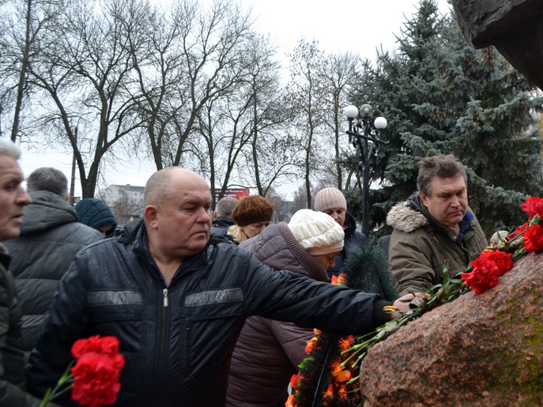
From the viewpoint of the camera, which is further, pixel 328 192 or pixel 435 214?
pixel 328 192

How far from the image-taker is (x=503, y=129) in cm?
1003

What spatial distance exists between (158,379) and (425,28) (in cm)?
1288

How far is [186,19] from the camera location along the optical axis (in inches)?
763

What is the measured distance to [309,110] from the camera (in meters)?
23.7

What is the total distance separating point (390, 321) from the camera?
162 centimetres

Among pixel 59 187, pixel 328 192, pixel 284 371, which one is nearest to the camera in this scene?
pixel 284 371

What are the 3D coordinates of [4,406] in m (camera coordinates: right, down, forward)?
(-0.65, 0.50, 1.20)

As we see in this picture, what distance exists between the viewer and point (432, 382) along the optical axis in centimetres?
131

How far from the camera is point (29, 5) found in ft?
44.1

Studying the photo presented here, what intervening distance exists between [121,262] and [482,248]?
1881 millimetres

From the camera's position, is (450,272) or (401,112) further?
(401,112)

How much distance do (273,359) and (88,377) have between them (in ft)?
3.88

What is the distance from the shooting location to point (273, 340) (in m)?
2.31

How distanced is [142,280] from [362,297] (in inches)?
32.7

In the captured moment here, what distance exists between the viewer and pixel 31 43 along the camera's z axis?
1393 cm

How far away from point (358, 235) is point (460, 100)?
7305 mm

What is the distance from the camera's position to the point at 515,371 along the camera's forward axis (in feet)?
4.02

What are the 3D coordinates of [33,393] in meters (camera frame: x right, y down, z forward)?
(-0.87, 0.69, 1.78)

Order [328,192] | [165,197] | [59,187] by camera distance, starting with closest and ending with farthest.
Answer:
[165,197] < [59,187] < [328,192]

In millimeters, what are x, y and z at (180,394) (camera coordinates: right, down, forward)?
(-325, 684, 1740)

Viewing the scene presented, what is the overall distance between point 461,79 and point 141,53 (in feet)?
36.9

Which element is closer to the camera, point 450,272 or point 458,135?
point 450,272
